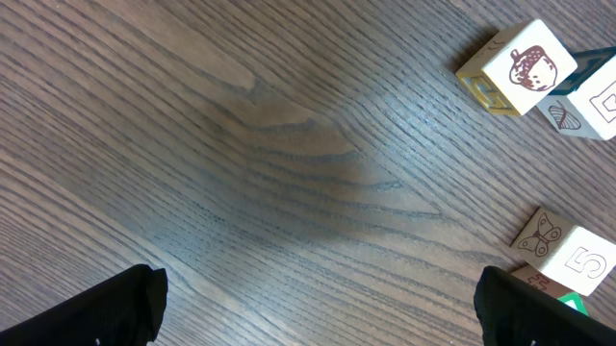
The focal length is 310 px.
Check: the acorn cube at (521, 70) nearer than 220 millimetres to camera? Yes or no?
Yes
What is the depth value of the butterfly cube at (564, 252) in millimeters? No need to be exact. Leave out the unit.
159
If you measured straight from the acorn cube at (521, 70) to the butterfly cube at (564, 252) with a ruler, what would you get in millimeters? No need to be exact. Leave out the unit.
96
For the point at (478, 56) and the point at (93, 177), which is farther from the camera?
point at (93, 177)
